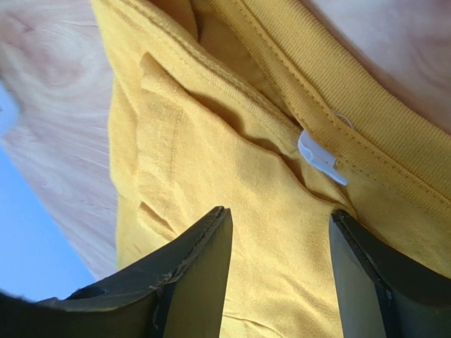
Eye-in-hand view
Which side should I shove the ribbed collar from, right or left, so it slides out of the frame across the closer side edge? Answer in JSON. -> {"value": "left"}
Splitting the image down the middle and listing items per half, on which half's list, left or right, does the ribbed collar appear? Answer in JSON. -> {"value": "right"}
